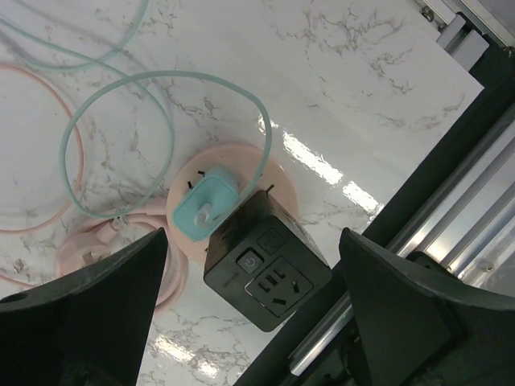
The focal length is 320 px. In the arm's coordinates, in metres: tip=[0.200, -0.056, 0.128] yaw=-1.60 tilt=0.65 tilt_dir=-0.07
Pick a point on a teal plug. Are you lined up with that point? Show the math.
Teal plug: at (213, 196)
Spot straight below the gripper: (250, 208)
Error right in the image ≈ -0.022 m
Error up in the image ≈ 0.009 m
Image right, in the arm's axes = (cos(yaw), sin(yaw)) = (cos(-1.60), sin(-1.60)) = (-0.029, -1.000)
Image up, in the arm's axes = (-sin(yaw), cos(yaw)) = (1.000, -0.029)
Move = error right · image right + error up · image up = -0.022 · (-0.029, -1.000) + 0.009 · (1.000, -0.029) = (0.010, 0.022) m
Target = tip + move = (0.200, -0.056) + (0.010, 0.022) = (0.210, -0.034) m
Distance to move = √(0.010² + 0.022²) = 0.024 m
Lined up (within 0.02 m)? 0.024 ≥ 0.02, so no
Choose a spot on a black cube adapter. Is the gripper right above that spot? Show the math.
Black cube adapter: at (265, 265)
Spot straight below the gripper: (250, 208)
Error right in the image ≈ 0.009 m
Error up in the image ≈ -0.029 m
Image right, in the arm's axes = (cos(yaw), sin(yaw)) = (cos(-1.60), sin(-1.60)) = (-0.029, -1.000)
Image up, in the arm's axes = (-sin(yaw), cos(yaw)) = (1.000, -0.029)
Move = error right · image right + error up · image up = 0.009 · (-0.029, -1.000) + (-0.029) · (1.000, -0.029) = (-0.029, -0.008) m
Target = tip + move = (0.200, -0.056) + (-0.029, -0.008) = (0.171, -0.064) m
Distance to move = √((-0.029)² + (-0.008)²) = 0.030 m
Lined up (within 0.02 m)? 0.030 ≥ 0.02, so no
